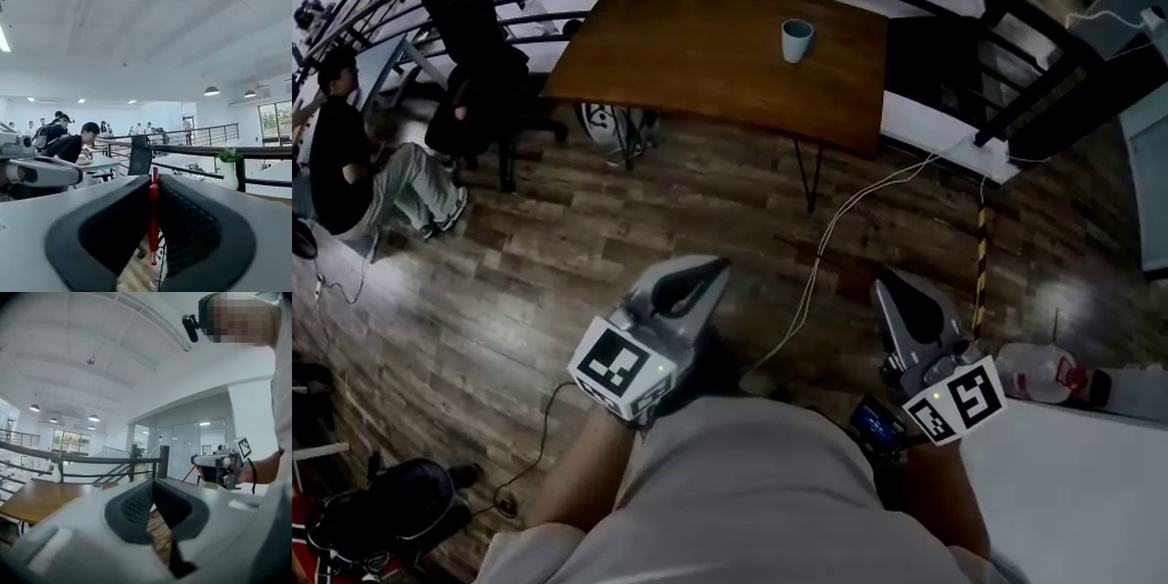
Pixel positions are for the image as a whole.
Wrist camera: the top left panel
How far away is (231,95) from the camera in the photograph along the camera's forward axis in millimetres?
6963

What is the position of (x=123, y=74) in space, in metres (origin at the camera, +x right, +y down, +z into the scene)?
(-0.801, -2.402, 5.386)

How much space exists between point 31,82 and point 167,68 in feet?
15.676

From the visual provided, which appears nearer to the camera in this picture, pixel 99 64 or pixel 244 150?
pixel 244 150

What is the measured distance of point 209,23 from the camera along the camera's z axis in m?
3.392

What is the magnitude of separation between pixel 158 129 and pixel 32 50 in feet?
18.123

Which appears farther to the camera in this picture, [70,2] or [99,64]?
[99,64]

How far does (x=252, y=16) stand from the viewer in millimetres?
2907

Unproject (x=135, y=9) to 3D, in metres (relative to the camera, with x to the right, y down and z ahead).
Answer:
(-0.272, -2.911, 2.839)

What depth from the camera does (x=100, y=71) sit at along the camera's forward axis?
509.8cm

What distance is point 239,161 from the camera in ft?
3.974

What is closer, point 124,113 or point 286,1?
point 286,1

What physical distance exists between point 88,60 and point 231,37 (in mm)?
4717

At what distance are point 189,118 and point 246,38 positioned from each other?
3867 mm

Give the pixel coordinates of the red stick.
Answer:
(153,222)

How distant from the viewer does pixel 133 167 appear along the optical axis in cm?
213.5

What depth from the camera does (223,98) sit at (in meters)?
6.929

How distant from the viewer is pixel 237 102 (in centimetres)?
691.9
